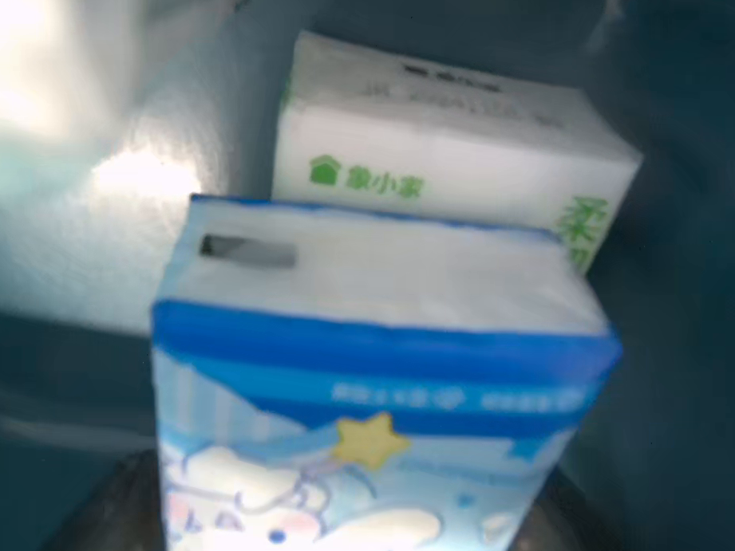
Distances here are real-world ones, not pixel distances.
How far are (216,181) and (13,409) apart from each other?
75mm

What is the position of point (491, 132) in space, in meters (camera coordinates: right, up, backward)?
(0.016, 0.018, -0.072)

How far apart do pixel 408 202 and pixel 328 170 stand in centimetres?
1.2

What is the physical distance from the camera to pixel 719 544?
85mm

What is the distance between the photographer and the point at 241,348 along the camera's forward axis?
56mm

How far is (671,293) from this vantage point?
9.1cm

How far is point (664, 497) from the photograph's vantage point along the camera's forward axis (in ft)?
0.306

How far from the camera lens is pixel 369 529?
0.246 feet

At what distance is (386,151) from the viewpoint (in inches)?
2.73

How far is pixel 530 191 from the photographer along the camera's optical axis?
0.076 metres

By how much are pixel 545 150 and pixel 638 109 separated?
3.3cm

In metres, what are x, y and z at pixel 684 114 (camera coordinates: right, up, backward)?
(0.049, 0.024, -0.086)

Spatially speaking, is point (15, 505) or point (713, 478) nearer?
point (713, 478)

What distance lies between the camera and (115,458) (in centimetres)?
13.4

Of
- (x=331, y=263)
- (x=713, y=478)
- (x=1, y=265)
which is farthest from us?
(x=1, y=265)

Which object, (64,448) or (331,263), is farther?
(64,448)

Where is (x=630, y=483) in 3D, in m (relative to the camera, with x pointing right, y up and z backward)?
(0.043, -0.031, -0.099)

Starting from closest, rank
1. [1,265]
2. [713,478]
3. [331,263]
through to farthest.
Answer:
[331,263] < [713,478] < [1,265]

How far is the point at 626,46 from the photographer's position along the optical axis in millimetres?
94

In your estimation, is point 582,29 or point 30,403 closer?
point 582,29

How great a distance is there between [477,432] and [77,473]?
0.346ft
